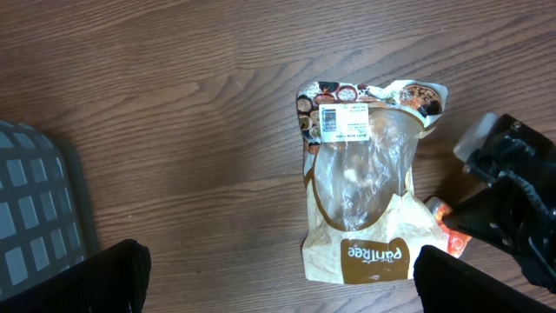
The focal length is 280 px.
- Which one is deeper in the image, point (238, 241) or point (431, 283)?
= point (238, 241)
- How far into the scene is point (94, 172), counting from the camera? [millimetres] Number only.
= 328
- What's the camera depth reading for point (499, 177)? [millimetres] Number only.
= 217
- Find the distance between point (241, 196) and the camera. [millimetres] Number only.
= 327
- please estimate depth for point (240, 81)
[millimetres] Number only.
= 317
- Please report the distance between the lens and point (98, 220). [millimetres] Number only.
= 333
